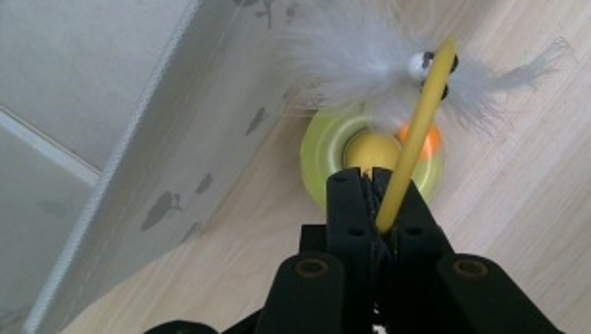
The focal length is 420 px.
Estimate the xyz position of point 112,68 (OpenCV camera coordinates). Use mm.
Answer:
(-133, -72, 319)

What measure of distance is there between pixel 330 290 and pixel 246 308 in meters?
0.28

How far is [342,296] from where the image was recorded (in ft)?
0.22

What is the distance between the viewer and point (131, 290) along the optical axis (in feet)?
1.13

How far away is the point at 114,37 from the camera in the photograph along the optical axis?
0.32 meters

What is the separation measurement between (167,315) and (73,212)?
0.379 feet

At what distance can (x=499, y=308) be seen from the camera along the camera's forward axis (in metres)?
0.06

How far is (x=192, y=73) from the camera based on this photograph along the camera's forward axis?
4.92 inches

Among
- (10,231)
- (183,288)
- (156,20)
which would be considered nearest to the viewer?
(10,231)

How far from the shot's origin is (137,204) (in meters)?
0.15

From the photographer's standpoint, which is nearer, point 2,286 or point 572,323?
point 2,286

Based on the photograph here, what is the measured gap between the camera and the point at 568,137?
0.28 meters

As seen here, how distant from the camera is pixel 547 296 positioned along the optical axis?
29.3 centimetres

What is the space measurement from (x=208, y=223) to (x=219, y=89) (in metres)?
0.19

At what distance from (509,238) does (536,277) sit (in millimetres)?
37

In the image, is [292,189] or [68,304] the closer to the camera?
[68,304]

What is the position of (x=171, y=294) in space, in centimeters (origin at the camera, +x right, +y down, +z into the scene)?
(-9.9, 10.3, 33.9)
